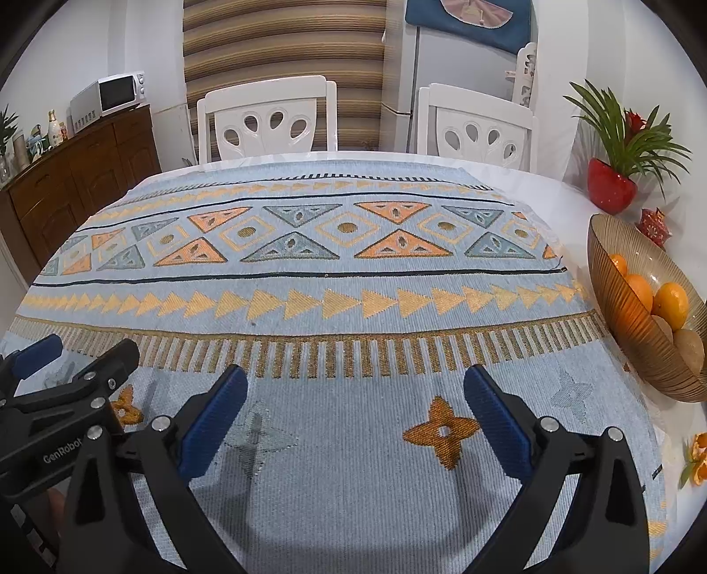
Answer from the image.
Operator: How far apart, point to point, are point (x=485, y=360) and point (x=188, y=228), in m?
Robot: ~0.311 meters
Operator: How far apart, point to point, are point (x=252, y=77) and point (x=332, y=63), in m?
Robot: ~0.493 meters
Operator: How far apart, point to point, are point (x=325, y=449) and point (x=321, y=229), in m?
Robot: ~0.195 meters
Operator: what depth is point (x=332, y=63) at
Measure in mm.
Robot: It's roughly 1207 millimeters from the lens.
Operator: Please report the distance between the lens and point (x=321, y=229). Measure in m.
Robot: 0.256 meters or so.
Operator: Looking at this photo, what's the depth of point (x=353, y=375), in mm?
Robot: Looks like 152 millimeters.
